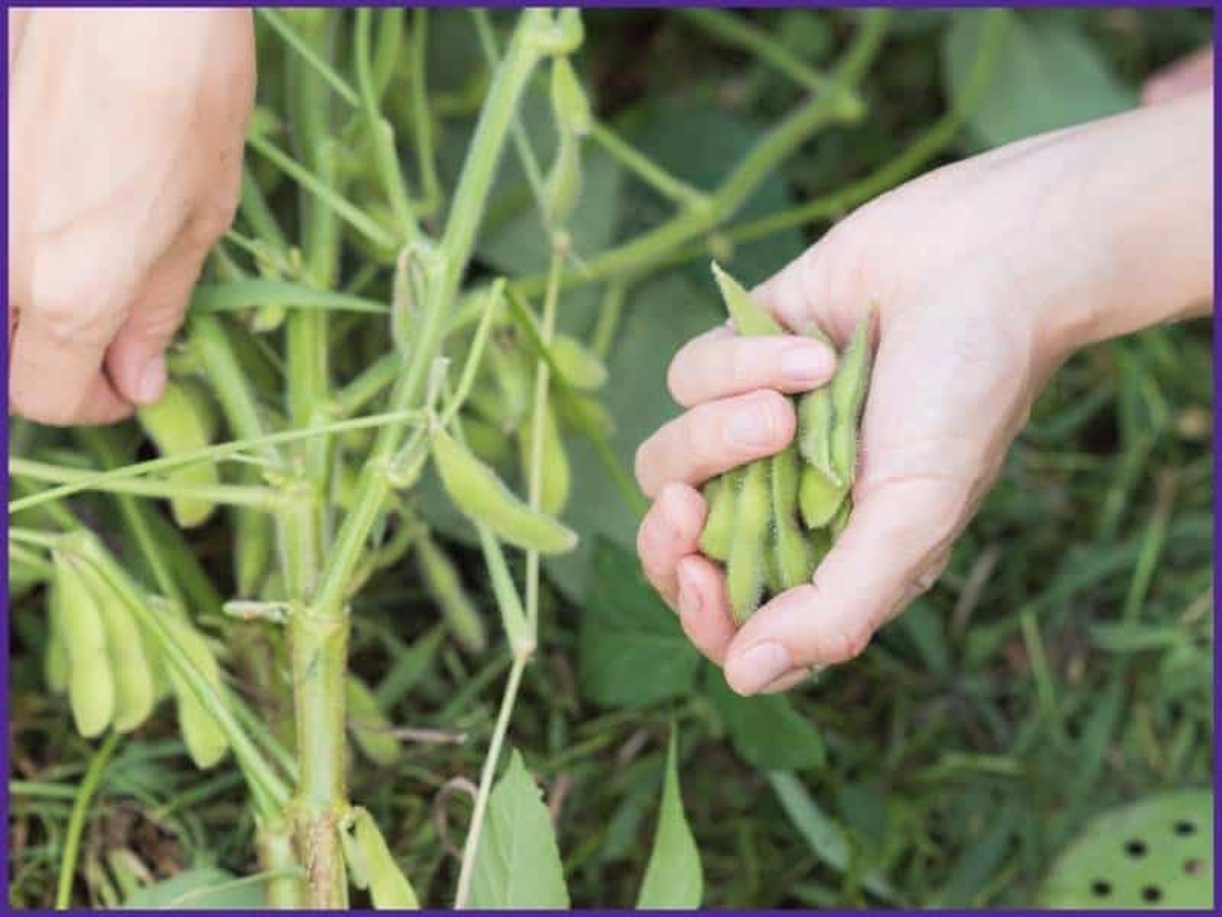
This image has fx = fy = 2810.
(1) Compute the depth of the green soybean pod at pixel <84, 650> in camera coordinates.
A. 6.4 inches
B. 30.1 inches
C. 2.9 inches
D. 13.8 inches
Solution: B
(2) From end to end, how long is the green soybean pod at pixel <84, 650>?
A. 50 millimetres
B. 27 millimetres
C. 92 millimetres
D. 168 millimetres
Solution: A
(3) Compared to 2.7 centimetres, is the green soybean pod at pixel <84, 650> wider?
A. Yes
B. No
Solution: B
